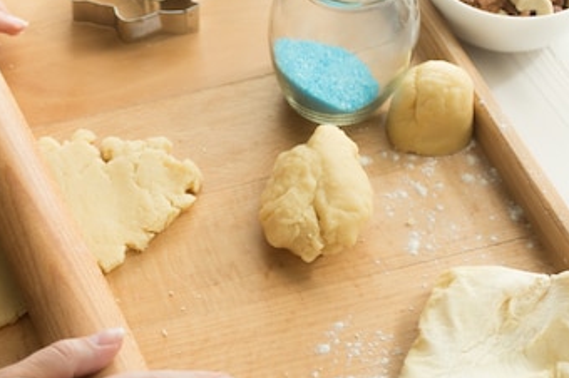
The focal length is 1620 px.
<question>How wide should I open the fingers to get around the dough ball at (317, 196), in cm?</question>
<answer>roughly 7.0 centimetres</answer>
